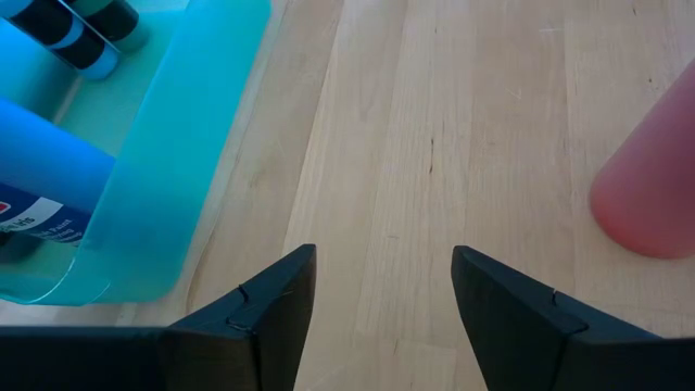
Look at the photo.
As seen in the frame, should the pink bottle located at (x=643, y=189) be carried up or down to reach the translucent green tray located at (x=153, y=114)?
A) down
B) up
Answer: B) up
In the photo, is the pink bottle located at (x=643, y=189) further right or further left than the translucent green tray located at (x=153, y=114)?
A) left
B) right
Answer: B) right
